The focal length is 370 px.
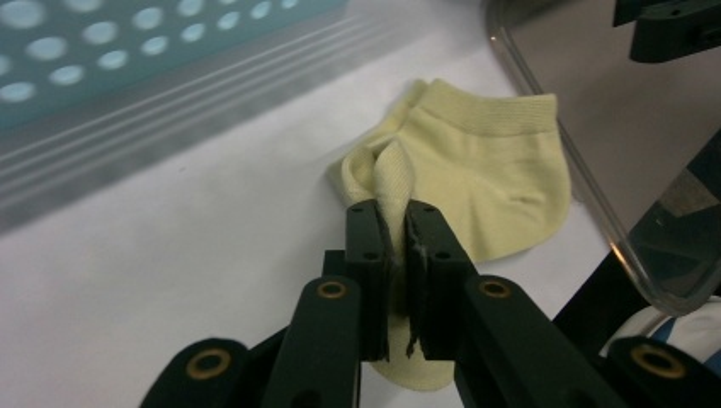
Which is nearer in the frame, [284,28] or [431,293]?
[431,293]

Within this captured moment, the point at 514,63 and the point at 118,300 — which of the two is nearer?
the point at 118,300

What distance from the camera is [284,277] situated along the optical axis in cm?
15.4

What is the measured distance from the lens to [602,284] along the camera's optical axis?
0.215 meters

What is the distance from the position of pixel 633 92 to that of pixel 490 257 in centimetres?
19.0

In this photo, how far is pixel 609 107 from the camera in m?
0.252

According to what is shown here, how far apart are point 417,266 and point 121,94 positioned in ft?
0.452

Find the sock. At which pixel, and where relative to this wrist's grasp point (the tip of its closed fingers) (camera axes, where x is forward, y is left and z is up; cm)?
(485, 170), offset (7.1, -5.3, 2.4)

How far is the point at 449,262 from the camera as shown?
7.5 centimetres

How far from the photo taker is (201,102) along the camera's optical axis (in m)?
0.157

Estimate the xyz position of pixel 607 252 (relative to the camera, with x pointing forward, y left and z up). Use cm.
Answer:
(22.3, -15.1, -3.0)

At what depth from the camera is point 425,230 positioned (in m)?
0.087

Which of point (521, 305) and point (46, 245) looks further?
point (46, 245)

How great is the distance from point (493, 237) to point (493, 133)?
51 millimetres

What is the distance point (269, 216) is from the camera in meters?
0.157

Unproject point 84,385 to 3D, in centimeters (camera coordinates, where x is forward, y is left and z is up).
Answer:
(12.2, 9.2, -6.1)

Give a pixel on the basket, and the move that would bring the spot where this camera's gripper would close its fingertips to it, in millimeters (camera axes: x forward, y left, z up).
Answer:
(128, 51), offset (13, 90, 60)

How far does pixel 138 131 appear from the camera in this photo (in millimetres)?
146
